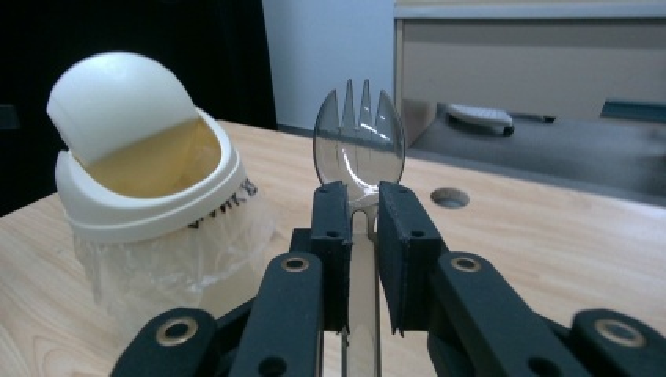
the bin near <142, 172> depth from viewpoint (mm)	264
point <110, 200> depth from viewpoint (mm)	221
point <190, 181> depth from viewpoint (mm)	320
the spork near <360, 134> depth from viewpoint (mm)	163
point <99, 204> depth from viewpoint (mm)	221
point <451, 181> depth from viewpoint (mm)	484
